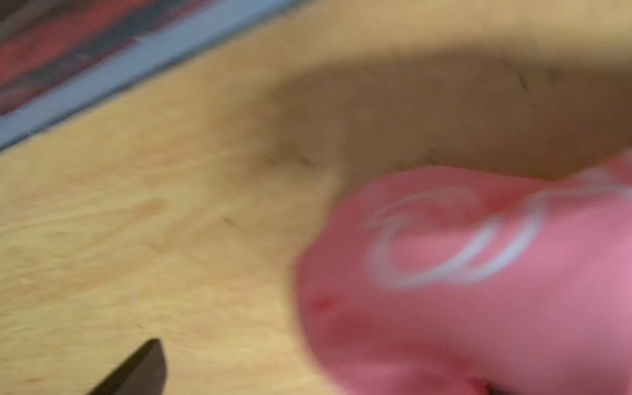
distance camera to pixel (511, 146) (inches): 4.9
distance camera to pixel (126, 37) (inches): 6.4
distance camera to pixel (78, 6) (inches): 5.3
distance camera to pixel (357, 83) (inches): 5.6
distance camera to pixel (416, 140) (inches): 5.3
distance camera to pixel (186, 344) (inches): 6.8
